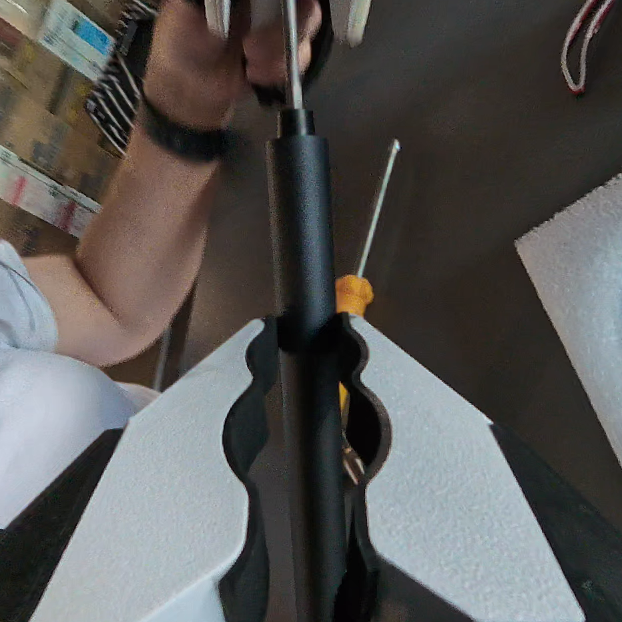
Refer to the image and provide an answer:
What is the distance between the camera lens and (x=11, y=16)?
2.867 metres

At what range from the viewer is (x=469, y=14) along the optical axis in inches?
10.93

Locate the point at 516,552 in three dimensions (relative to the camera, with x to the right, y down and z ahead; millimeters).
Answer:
(28, 33, 69)

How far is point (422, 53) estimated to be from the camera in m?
0.291

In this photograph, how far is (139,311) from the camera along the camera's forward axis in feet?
1.406

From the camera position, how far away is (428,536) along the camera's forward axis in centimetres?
7.1

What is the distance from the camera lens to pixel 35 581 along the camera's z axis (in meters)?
0.066

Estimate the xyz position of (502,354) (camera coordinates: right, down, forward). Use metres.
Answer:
(0.065, 0.017, 0.183)

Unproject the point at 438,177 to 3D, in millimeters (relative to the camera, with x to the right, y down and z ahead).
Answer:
(56, -56, 243)

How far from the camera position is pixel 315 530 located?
14.2cm

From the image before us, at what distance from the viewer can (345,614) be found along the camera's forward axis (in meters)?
0.146

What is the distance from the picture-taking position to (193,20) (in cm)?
29.5
